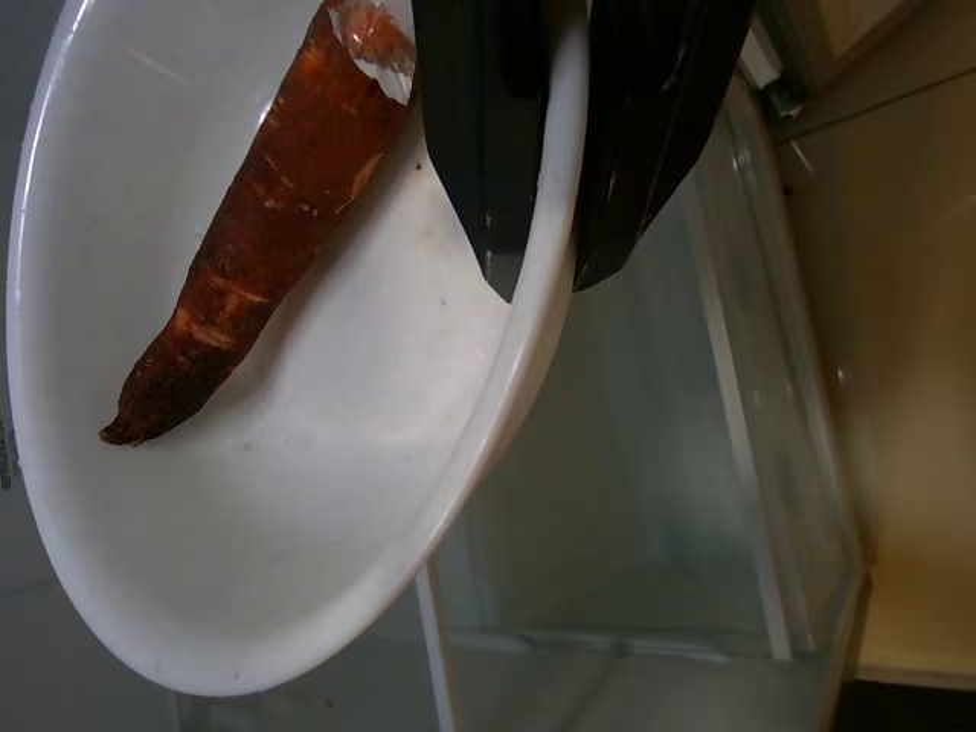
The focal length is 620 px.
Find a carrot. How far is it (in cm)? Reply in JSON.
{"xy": [260, 229], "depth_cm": 12.3}
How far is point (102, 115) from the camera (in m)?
0.160
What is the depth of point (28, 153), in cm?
15.8
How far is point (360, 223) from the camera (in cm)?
13.6
